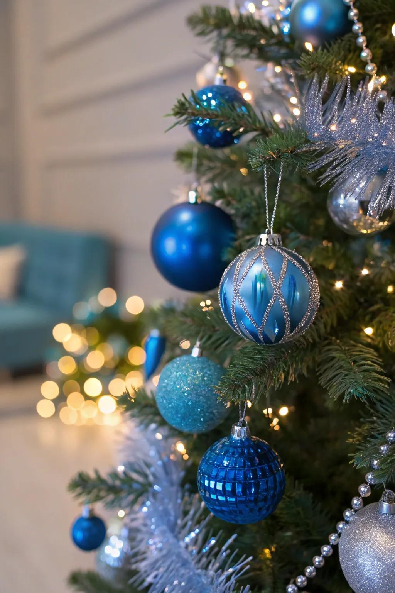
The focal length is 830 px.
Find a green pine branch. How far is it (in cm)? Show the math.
Pixel: (222, 117)
Edge pixels: (173, 107), (277, 126)
Span in pixels = sqrt((277 - 173)^2 + (126 - 107)^2) = 106 px
Actual span: about 9.1 cm
Depth = focal length * actual span / span in pixels = 830 * 9.1 / 106 = 71.3 cm
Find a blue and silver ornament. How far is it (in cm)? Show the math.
Pixel: (269, 293)
Edge pixels: (268, 229), (269, 344)
Span in pixels = sqrt((269 - 268)^2 + (344 - 229)^2) = 115 px
Actual span: about 9.0 cm
Depth = focal length * actual span / span in pixels = 830 * 9.0 / 115 = 65.0 cm
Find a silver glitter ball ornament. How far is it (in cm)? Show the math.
Pixel: (115, 559)
Edge pixels: (114, 588), (115, 530)
Span in pixels = sqrt((115 - 114)^2 + (588 - 530)^2) = 58 px
Actual span: about 6.4 cm
Depth = focal length * actual span / span in pixels = 830 * 6.4 / 58 = 91.6 cm
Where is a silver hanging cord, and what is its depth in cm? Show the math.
Pixel: (267, 199)
Edge pixels: (269, 231), (281, 161)
Span in pixels = sqrt((281 - 269)^2 + (231 - 161)^2) = 71 px
Actual span: about 6.2 cm
Depth = focal length * actual span / span in pixels = 830 * 6.2 / 71 = 72.5 cm
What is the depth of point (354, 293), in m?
0.779
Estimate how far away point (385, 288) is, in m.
0.766
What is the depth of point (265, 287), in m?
0.647
